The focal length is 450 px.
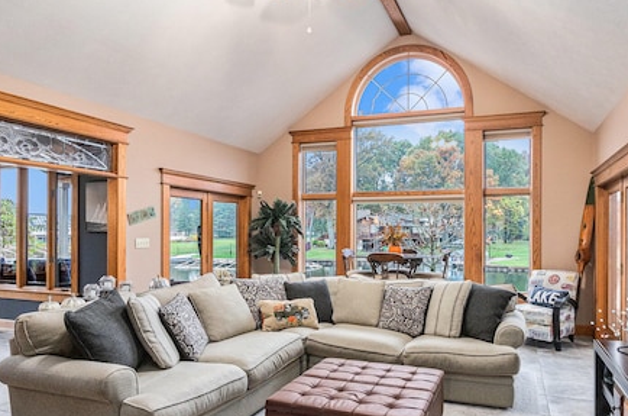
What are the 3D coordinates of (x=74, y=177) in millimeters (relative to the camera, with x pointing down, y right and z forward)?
(-404, -3226, 6479)

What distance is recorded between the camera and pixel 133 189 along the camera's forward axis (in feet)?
17.5

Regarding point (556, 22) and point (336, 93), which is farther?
point (336, 93)

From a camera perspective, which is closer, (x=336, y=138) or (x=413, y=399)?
(x=413, y=399)

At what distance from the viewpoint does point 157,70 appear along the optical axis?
15.8 feet

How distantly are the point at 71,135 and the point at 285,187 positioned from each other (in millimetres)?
3308

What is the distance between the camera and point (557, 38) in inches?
144

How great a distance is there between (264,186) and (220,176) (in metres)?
0.98

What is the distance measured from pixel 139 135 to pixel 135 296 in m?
2.72

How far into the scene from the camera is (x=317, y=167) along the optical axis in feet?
23.8

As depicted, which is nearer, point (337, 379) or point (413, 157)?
point (337, 379)

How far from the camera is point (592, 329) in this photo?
527 centimetres

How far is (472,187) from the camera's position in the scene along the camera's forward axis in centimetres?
615

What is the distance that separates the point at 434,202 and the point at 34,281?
5.82 metres

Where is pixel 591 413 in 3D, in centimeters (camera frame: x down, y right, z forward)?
(149, 201, 299)

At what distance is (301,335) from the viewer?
380 cm

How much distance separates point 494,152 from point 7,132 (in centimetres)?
557

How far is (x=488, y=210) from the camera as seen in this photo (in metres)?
6.14

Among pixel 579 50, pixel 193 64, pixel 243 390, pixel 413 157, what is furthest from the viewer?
pixel 413 157

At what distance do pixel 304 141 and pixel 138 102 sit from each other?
277 centimetres

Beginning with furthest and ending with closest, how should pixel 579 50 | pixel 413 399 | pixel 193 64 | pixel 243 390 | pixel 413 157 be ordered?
pixel 413 157 > pixel 193 64 > pixel 579 50 > pixel 243 390 > pixel 413 399

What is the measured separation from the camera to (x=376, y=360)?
11.4 ft

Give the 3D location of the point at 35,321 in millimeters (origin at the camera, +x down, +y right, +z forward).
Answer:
(656, -1590, 2742)
